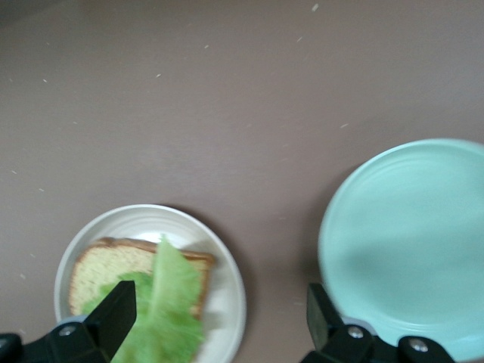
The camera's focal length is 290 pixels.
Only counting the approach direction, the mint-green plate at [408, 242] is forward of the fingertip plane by 0.115 m.
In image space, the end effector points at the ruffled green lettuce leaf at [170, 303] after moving down.
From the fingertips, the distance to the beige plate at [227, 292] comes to 0.143 m.
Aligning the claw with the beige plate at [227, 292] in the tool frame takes 0.005 m to the left and 0.067 m down.
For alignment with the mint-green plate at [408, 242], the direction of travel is right.
